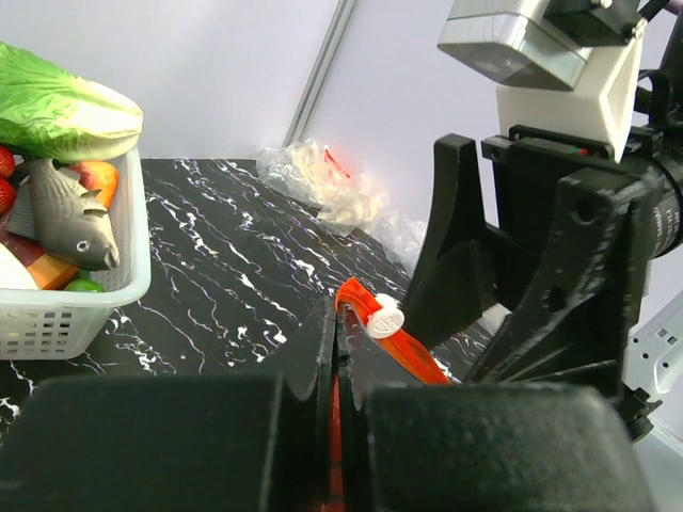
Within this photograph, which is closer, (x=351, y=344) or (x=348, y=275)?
(x=351, y=344)

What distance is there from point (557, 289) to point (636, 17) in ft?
0.298

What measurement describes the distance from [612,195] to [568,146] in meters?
0.039

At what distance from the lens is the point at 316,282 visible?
2.123 feet

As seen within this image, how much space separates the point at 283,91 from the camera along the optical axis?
912mm

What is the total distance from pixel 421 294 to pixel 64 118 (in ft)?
1.412

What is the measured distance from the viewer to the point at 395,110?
877 mm

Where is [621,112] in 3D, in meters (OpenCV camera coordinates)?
(0.098, -0.052, 0.145)

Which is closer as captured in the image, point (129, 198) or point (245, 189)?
point (129, 198)

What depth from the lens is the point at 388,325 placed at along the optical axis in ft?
0.497

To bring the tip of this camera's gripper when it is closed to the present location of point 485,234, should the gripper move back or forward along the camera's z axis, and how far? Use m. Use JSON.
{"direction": "forward", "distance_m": 0.056}

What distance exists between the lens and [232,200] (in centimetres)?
75.4

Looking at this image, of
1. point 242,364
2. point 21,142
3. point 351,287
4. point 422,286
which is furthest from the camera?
point 21,142

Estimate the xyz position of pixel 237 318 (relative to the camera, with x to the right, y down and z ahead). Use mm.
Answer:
(-127, 70, 500)

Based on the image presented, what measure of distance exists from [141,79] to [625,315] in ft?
2.362

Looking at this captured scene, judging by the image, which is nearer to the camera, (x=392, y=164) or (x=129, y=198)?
(x=129, y=198)

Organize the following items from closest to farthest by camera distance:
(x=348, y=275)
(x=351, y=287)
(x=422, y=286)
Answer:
1. (x=351, y=287)
2. (x=422, y=286)
3. (x=348, y=275)

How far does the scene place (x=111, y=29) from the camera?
57.1 cm

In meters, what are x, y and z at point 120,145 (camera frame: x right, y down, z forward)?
(-0.262, -0.134, 0.485)

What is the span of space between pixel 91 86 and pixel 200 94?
0.313 metres

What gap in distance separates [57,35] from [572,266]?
65.7cm

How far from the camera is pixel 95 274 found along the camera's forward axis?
37.2 centimetres

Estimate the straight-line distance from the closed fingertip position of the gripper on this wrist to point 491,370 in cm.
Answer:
6.6

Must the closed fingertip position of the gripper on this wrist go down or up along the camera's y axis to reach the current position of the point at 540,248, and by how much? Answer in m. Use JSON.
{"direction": "up", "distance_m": 0.024}

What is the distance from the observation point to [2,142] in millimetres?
406

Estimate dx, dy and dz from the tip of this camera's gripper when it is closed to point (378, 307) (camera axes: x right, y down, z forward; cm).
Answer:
(1.5, -0.2, 0.1)

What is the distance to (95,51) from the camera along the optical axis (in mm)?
573
